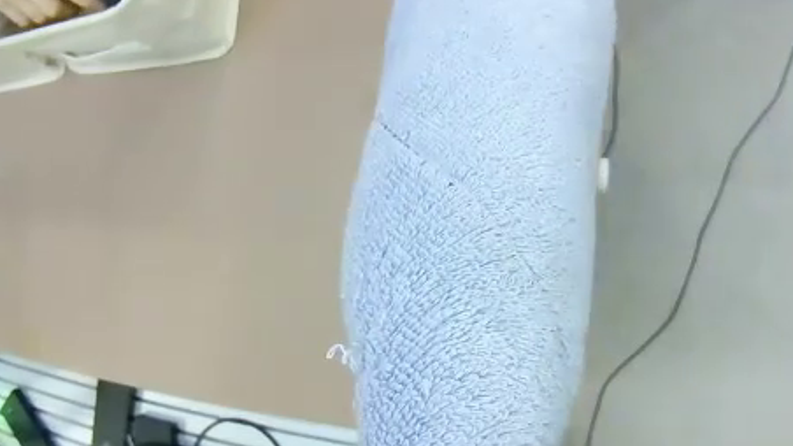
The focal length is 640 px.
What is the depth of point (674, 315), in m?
1.315
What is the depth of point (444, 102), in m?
0.131
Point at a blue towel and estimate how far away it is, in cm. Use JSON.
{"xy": [469, 258], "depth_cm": 11.5}
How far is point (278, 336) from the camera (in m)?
0.553
